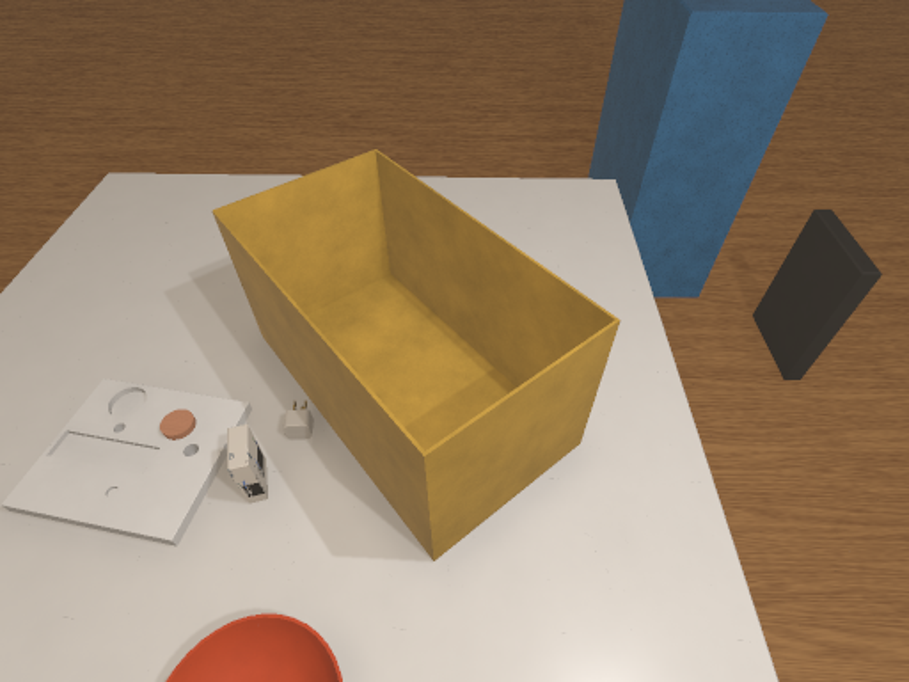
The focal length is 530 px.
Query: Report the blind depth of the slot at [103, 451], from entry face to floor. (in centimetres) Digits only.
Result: 0.6
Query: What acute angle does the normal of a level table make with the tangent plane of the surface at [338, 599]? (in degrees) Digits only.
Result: 90
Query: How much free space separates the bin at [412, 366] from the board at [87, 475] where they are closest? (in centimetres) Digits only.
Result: 6.2
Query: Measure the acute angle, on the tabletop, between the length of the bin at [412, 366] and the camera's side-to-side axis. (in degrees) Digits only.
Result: 51
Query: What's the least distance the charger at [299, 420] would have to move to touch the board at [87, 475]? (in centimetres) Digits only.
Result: 5.4
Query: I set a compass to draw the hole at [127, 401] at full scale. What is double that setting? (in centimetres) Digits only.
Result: 4.3
